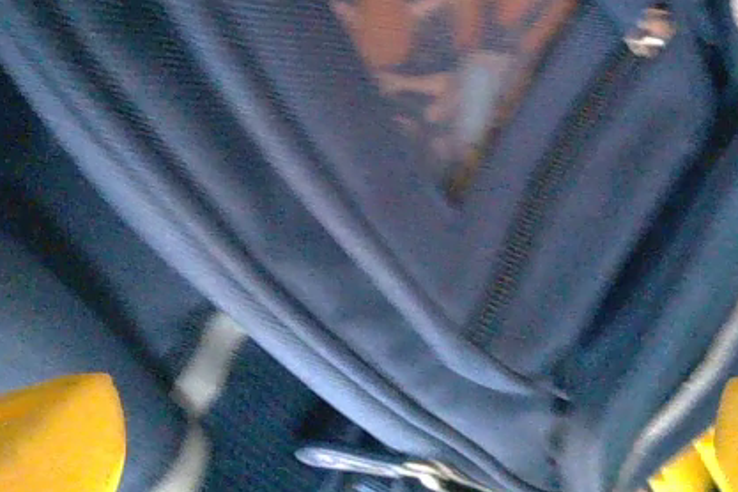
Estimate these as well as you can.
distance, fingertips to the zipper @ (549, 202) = 93 mm
